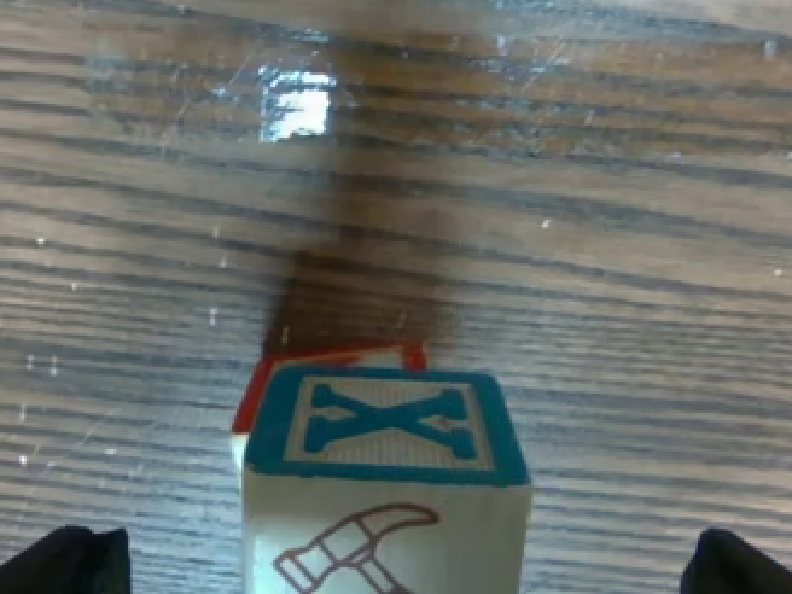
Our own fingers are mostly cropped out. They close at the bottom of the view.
Q: Tell me how the hand must move, in its own frame, to be at the hammer-print cube located at (x=387, y=476). Reply in plain English.
A: The move is 0.2 centimeters to the right, 1.9 centimeters up and 0.5 centimeters back.
